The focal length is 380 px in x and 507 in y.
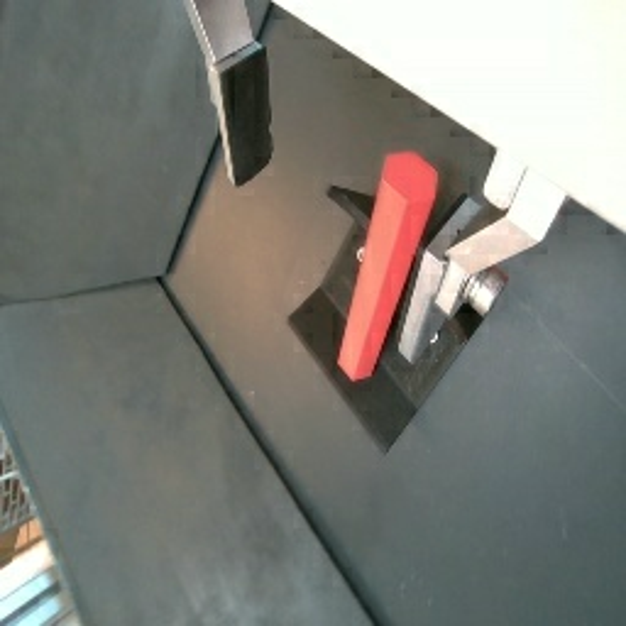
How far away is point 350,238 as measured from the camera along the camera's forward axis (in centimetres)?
33.4

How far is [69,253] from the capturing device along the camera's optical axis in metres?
0.447

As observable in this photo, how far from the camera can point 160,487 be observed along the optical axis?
0.395m

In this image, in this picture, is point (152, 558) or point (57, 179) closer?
point (152, 558)

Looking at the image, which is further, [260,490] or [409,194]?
[260,490]

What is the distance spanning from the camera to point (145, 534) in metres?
0.380

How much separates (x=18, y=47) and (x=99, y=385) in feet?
0.860

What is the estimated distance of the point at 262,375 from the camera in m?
0.409

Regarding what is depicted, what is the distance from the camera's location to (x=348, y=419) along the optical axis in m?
0.360

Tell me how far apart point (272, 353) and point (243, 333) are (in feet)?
0.136

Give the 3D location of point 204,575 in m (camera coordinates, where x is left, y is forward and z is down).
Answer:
(0.099, 0.367, 0.191)

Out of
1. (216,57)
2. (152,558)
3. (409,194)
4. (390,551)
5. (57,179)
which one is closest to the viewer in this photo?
(216,57)

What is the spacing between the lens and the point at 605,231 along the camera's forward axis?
0.812ft

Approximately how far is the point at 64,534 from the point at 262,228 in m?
0.305

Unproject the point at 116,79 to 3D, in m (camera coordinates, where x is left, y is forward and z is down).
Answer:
(0.187, 0.373, -0.173)

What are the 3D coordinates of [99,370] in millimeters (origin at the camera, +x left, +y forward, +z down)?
(239, 438, 50)

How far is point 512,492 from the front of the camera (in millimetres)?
291

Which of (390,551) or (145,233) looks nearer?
(390,551)

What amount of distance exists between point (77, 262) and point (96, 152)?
4.36 inches

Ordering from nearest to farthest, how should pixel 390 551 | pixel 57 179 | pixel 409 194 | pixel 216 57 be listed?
pixel 216 57, pixel 409 194, pixel 390 551, pixel 57 179

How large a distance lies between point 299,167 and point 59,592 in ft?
1.373

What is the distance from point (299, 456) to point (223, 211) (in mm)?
212

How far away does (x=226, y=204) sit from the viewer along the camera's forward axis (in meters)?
0.414
